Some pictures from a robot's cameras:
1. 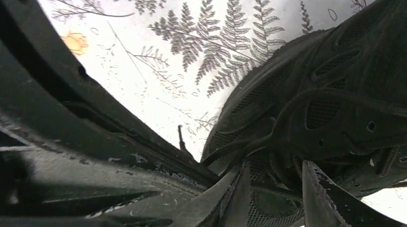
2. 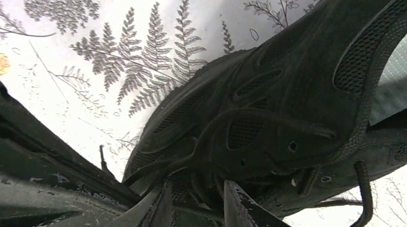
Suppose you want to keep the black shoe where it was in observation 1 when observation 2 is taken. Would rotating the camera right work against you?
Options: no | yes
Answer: yes
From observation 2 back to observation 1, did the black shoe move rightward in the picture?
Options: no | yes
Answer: yes
